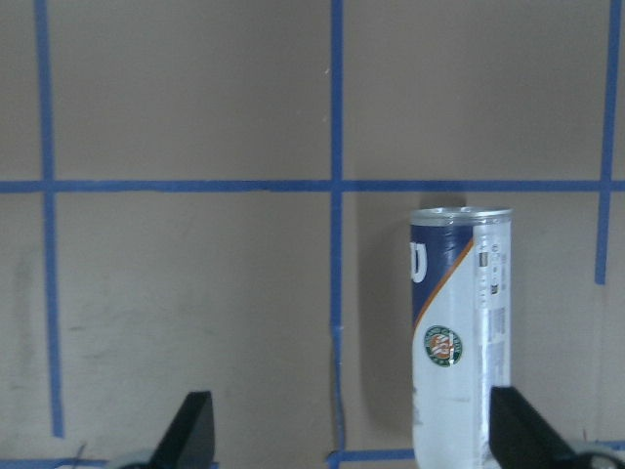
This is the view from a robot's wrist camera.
How far off is the surface at x=530, y=413 from whoever took this picture, in centimetres? Reply in plain English. Answer: The scene depth at the surface at x=530, y=413 is 12.5 centimeters.
How far off is the surface at x=265, y=204 from whoever took this picture, in centimetres? Reply in plain English. Answer: The scene depth at the surface at x=265, y=204 is 38.3 centimeters.
How far off is the surface at x=145, y=298 from whoever took this picture, in centimetres? Reply in plain English. Answer: The scene depth at the surface at x=145, y=298 is 38.4 centimeters.
